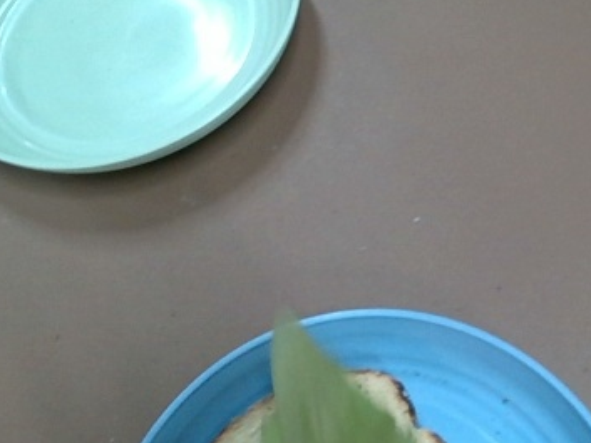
[request] What's the camera depth reading for the surface at 364,32?
[reply] 0.352 m
[request] What's the camera depth reading for the surface at 374,181?
[reply] 0.310 m
[request] What's the camera depth reading for the surface at 486,346?
[reply] 0.243 m
[request] What's the camera depth reading for the surface at 134,256?
[reply] 0.317 m
[request] What's the camera depth reading for the surface at 467,320?
[reply] 0.272 m
[request] What's the camera depth reading for the surface at 374,121?
[reply] 0.326 m
